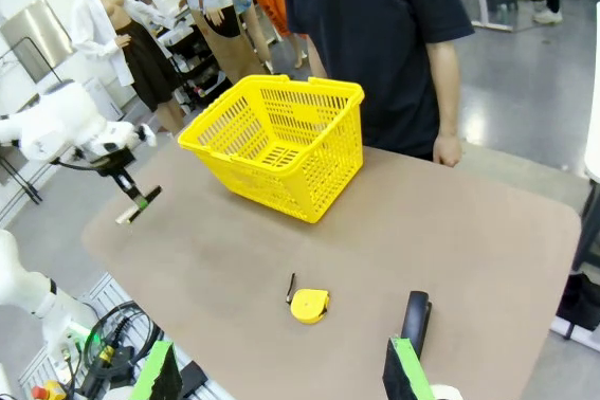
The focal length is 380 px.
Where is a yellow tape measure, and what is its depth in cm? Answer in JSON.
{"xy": [309, 306], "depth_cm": 63.0}
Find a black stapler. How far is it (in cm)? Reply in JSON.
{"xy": [417, 320], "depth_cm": 51.3}
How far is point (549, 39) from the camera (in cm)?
229.1
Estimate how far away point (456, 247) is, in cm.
61.4
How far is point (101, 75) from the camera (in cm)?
399.6
